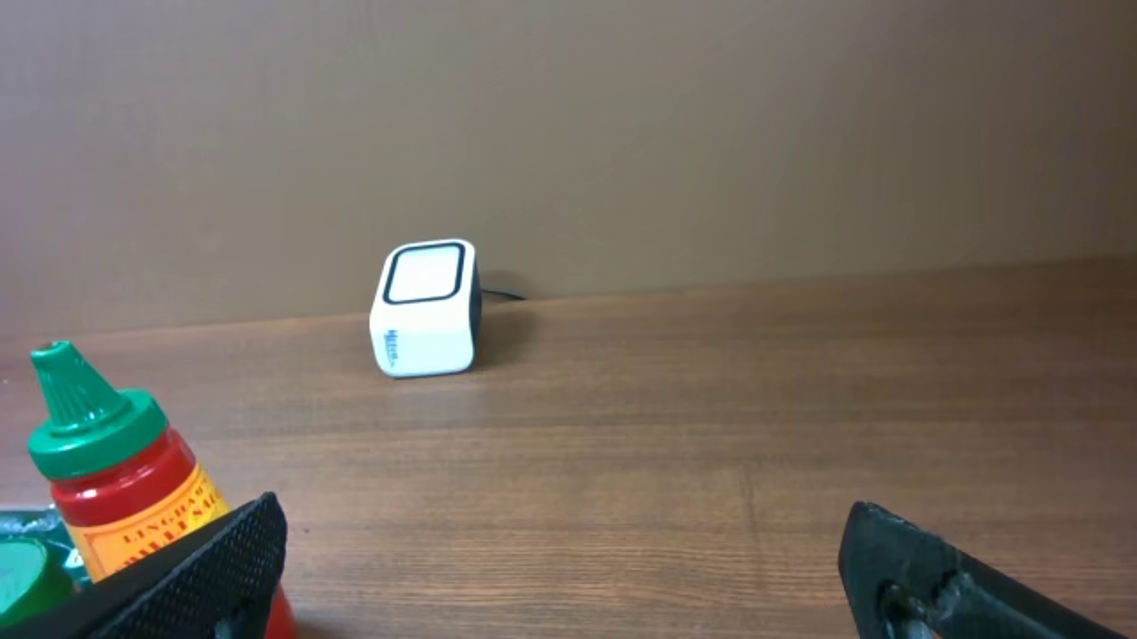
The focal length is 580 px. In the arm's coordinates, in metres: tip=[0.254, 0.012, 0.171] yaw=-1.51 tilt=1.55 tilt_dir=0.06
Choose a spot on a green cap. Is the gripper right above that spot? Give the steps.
Green cap: at (103, 423)
Where the gripper would land: below the picture
Gap right in the picture ≈ -0.170 m
Gap up in the picture ≈ 0.095 m
Picture right, in the arm's axes = (cos(yaw), sin(yaw)) = (cos(-1.51), sin(-1.51)) = (0.061, -0.998)
Picture up, in the arm's axes = (-sin(yaw), cos(yaw)) = (0.998, 0.061)
Move = gap right × picture right + gap up × picture up = -0.170 × (0.061, -0.998) + 0.095 × (0.998, 0.061) = (0.084, 0.175) m
New position = tip + move = (0.254, 0.012) + (0.084, 0.175) = (0.338, 0.187) m
Length of the move = √(0.084² + 0.175²) = 0.194 m
Lined up (within 0.02 m)? 0.194 ≥ 0.02, so no
